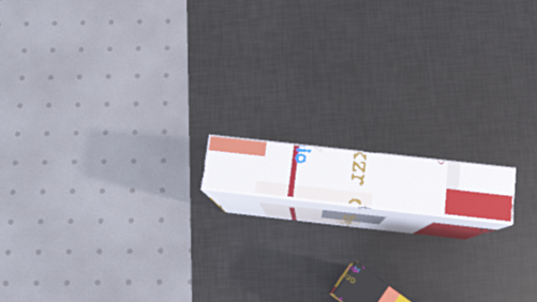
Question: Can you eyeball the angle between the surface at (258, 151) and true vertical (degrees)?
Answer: about 90 degrees

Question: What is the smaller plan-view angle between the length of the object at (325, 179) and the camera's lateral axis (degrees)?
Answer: about 7 degrees

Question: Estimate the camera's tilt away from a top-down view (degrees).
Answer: about 15 degrees

